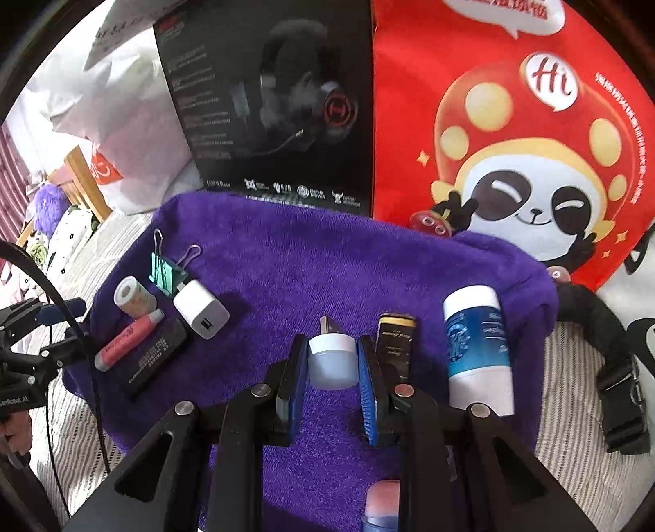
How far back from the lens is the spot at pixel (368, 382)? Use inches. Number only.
3.2
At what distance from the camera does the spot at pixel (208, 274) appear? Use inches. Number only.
7.5
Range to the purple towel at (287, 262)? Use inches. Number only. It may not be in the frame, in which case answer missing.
7.4
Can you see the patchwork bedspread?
No.
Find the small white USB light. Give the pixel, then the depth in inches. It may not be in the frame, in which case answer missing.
(332, 360), 4.0 inches
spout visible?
No.
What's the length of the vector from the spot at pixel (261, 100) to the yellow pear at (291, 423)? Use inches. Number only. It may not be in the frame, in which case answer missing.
missing
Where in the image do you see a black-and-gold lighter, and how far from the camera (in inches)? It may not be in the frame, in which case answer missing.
(395, 344), 5.4 inches
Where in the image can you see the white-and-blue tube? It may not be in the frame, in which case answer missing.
(477, 344)
